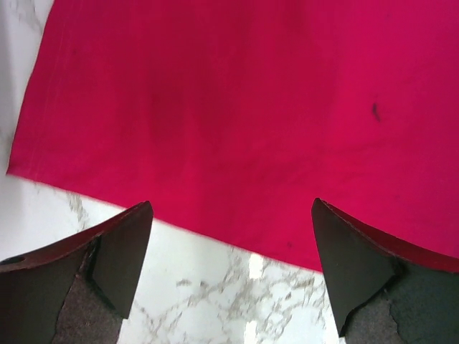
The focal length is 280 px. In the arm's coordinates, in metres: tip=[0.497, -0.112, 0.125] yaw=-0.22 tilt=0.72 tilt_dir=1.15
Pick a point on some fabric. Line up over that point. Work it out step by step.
Fabric: at (228, 112)
Spot straight below the gripper: (211, 173)
Error right in the picture ≈ 0.015 m
Error up in the picture ≈ 0.053 m
Picture right, in the arm's axes = (cos(yaw), sin(yaw)) = (cos(-0.22), sin(-0.22)) = (0.976, -0.218)
Picture up, in the arm's axes = (-sin(yaw), cos(yaw)) = (0.218, 0.976)
Move = error right × picture right + error up × picture up = 0.015 × (0.976, -0.218) + 0.053 × (0.218, 0.976) = (0.026, 0.048) m
Target = tip + move = (0.497, -0.112) + (0.026, 0.048) = (0.523, -0.064) m
Length of the move = √(0.026² + 0.048²) = 0.055 m
Lined up before the move (within 0.02 m)? 0.055 ≥ 0.02, so no
